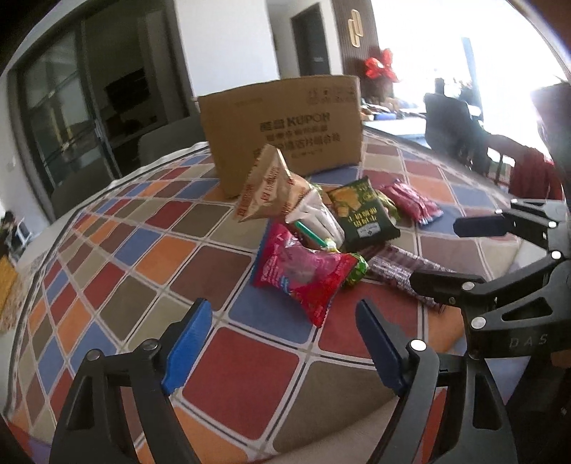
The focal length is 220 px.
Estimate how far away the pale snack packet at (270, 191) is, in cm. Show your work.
Actual span: about 4.4 cm
Edge pixels: (247, 179), (295, 206)
Span in the image = sqrt((295 - 247)^2 + (206 - 179)^2) = 55 px
Depth = focal length * actual span / span in the image = 220 * 4.4 / 55 = 17.6 cm
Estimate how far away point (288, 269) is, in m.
0.15
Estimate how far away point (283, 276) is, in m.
0.15
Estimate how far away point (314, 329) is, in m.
0.15
